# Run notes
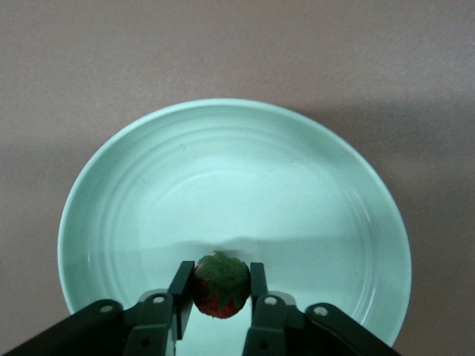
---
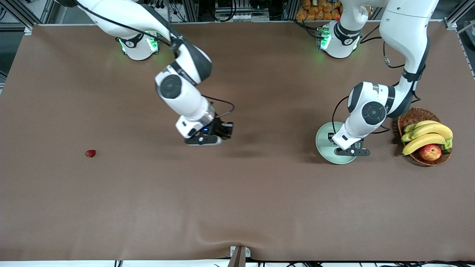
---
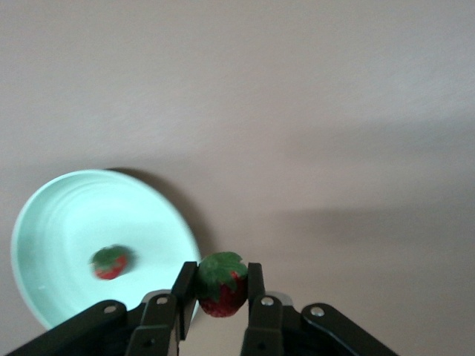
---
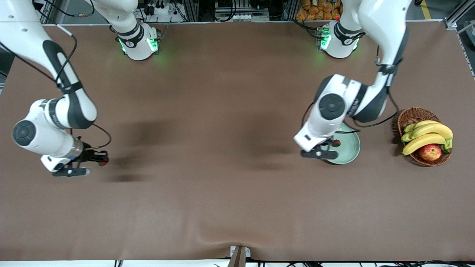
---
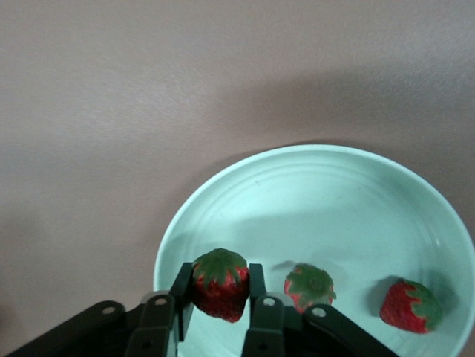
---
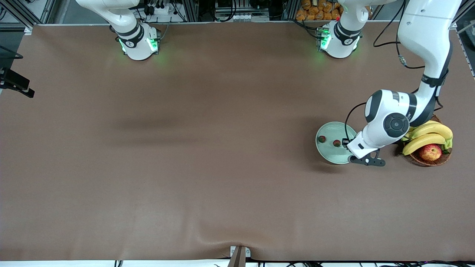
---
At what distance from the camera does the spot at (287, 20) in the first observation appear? 15.5 centimeters.
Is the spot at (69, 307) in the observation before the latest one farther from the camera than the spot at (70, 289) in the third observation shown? No.
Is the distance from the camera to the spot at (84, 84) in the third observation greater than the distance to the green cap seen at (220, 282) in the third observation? Yes.
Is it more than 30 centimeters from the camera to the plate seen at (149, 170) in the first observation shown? No.
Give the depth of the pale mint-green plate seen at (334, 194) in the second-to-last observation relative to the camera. 18.3 centimeters.
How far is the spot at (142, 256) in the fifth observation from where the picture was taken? 21.2 centimeters.
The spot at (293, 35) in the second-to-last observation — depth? 16.7 centimeters.
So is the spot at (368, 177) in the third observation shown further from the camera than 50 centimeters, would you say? No.
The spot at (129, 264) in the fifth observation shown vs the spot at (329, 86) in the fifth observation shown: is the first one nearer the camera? No.
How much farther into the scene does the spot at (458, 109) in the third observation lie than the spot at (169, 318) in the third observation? 13.9 centimeters.
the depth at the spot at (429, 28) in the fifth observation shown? 16.1 centimeters.
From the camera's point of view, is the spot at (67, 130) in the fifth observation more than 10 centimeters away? Yes.
